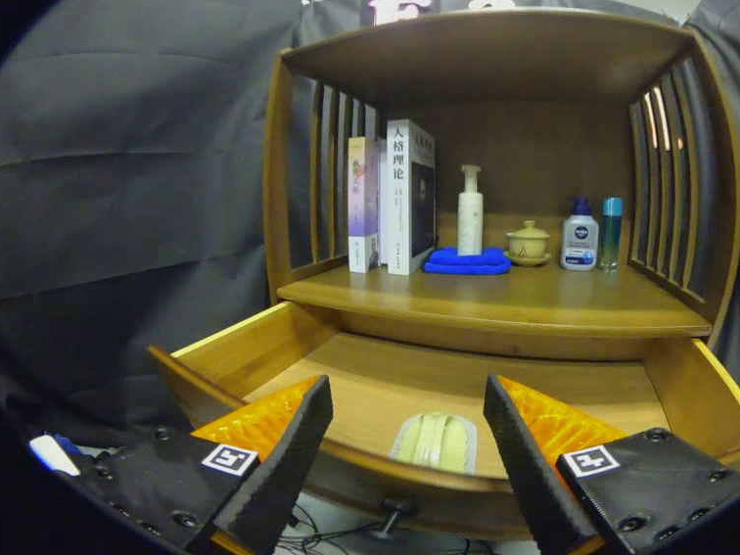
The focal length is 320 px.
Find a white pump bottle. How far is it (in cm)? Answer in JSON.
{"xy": [468, 199], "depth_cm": 53.6}
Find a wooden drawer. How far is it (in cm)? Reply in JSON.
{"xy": [641, 382], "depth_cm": 29.1}
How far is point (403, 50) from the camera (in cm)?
36.0
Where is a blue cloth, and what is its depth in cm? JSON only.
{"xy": [476, 264], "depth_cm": 48.9}
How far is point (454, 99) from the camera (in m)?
0.578
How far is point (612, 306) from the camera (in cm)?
31.2
